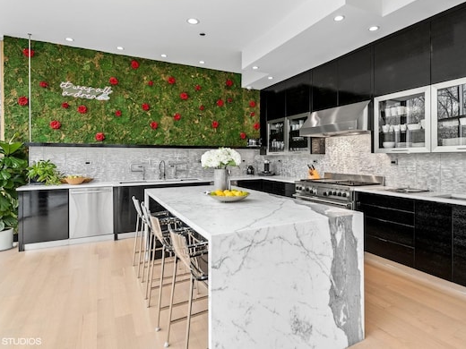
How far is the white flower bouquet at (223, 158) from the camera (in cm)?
276.0
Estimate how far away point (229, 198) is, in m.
2.527
